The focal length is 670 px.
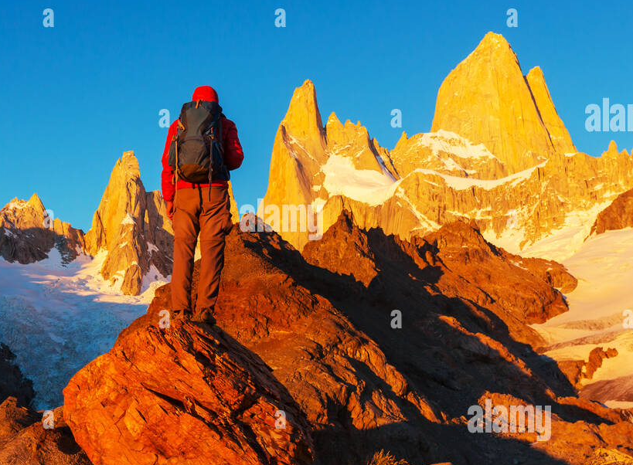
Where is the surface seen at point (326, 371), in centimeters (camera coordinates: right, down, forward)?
(51, 738, 3506)

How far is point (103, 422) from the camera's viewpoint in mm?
11395

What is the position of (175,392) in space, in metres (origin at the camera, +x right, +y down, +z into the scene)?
(-2.41, 2.73, 11.13)

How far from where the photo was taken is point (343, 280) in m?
60.6

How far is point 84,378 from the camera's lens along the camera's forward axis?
11.7 metres

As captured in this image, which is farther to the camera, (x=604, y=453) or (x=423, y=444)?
(x=423, y=444)

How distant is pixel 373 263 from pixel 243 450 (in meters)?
65.0

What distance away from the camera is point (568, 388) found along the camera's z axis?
77627 millimetres

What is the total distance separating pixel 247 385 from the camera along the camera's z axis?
11.5 meters

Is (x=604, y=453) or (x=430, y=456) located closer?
(x=604, y=453)

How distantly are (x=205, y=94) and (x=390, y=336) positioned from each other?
4939 centimetres

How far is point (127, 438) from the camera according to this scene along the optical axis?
36.6 ft

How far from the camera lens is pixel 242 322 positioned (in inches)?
1579

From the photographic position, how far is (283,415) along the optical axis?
11.6 metres

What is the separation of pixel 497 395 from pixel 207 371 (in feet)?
151

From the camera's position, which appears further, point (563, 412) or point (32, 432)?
point (563, 412)

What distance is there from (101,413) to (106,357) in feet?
3.22

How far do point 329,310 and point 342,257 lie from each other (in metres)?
32.0

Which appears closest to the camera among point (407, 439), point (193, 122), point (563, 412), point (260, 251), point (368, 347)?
point (193, 122)

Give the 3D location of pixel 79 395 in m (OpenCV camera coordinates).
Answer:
(-4.26, 2.92, 11.67)

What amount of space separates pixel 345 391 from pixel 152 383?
24115mm

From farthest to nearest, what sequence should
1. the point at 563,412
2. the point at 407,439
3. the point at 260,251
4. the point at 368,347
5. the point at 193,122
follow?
the point at 563,412 → the point at 260,251 → the point at 368,347 → the point at 407,439 → the point at 193,122

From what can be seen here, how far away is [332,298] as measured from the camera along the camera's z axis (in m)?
57.6
